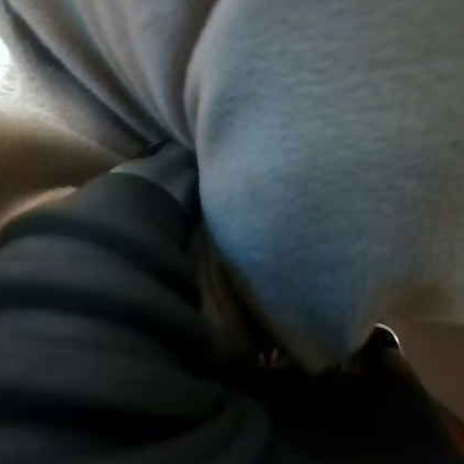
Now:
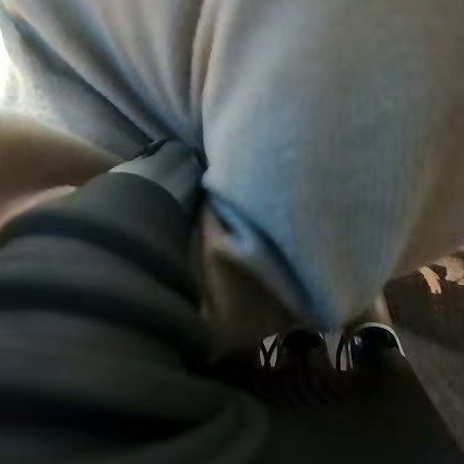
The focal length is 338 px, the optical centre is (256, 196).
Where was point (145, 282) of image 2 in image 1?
on the gripper
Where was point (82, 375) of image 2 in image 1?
on the gripper
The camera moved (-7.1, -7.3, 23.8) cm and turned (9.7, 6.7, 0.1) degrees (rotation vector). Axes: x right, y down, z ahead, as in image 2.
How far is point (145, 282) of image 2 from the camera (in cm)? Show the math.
Match in image 1: it moves with the camera, so can't triangulate
Depth ≈ 5.4 cm
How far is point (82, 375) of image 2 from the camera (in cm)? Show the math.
Match in image 1: it moves with the camera, so can't triangulate
Depth ≈ 4.4 cm
